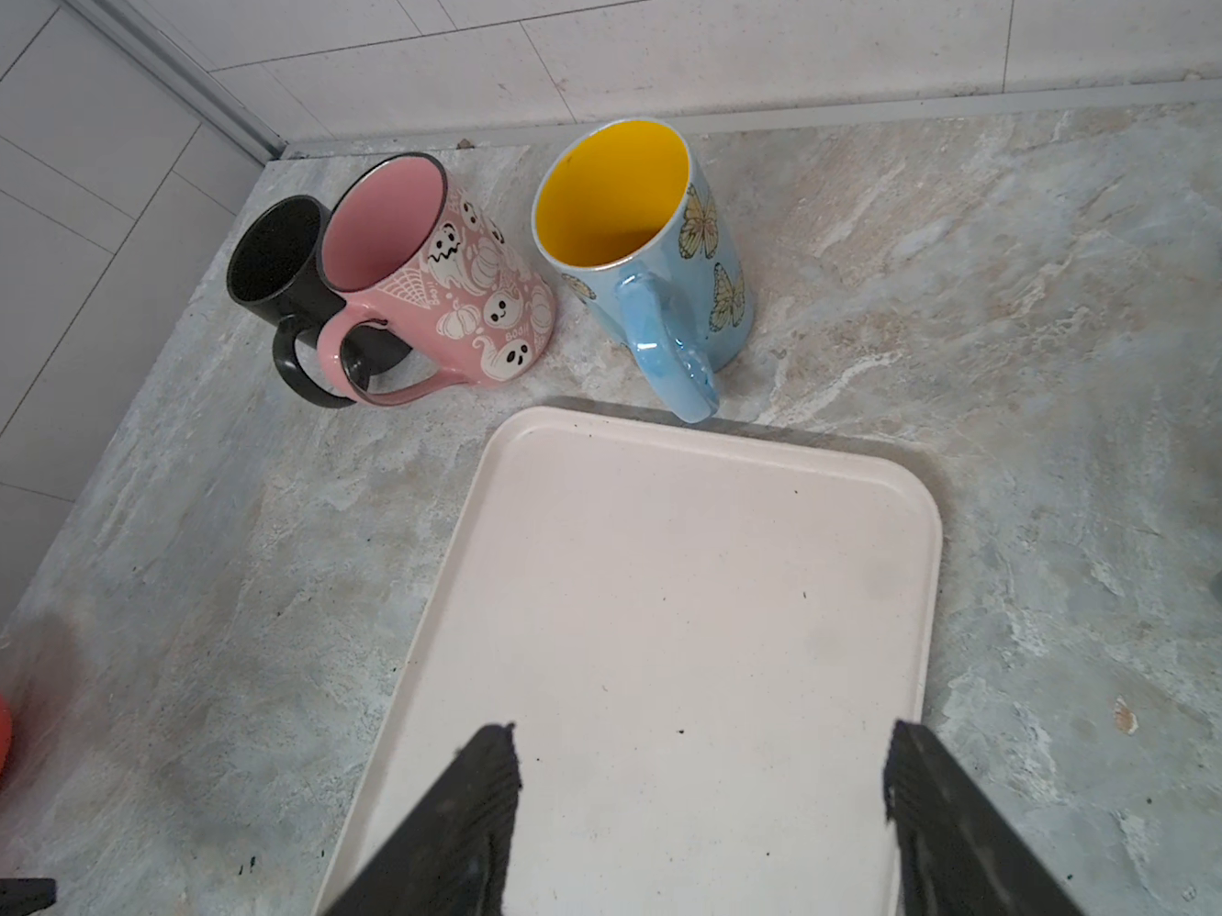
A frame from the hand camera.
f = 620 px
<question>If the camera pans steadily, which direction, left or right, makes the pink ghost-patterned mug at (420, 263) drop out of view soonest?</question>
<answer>right</answer>
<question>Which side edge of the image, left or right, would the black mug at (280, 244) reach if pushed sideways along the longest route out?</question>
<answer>right</answer>
